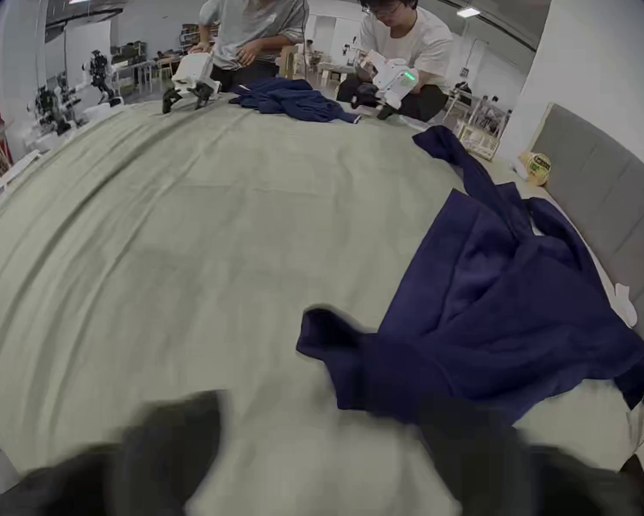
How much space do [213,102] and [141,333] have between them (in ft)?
2.54

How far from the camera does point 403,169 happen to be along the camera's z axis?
0.42 m

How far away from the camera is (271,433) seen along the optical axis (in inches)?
5.16

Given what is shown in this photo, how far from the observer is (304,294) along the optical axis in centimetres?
20.6

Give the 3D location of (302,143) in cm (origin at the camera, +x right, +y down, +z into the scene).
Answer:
(-3.7, -21.5, 43.0)

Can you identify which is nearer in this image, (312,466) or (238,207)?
(312,466)

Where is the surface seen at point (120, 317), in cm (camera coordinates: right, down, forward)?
(-17.7, 4.6, 16.4)

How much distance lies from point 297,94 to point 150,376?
2.181ft

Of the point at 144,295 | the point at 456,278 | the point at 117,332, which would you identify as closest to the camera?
the point at 117,332

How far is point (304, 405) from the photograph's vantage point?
14.7 centimetres

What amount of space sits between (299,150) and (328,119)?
0.23m

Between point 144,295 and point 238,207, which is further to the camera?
point 238,207

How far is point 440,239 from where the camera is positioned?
270 millimetres

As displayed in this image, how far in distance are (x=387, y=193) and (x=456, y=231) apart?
0.370 feet

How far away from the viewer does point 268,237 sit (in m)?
0.25

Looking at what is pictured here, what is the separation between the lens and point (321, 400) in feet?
0.49

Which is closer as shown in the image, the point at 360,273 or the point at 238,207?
the point at 360,273

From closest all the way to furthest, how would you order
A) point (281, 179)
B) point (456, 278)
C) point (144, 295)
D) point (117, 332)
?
point (117, 332) → point (144, 295) → point (456, 278) → point (281, 179)

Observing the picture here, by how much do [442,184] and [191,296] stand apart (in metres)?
0.44

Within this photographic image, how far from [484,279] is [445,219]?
9.6 centimetres

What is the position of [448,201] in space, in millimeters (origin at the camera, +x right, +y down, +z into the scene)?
(178, -84, 315)

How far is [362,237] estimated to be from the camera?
0.27 m

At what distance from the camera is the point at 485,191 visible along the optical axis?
14.77 inches
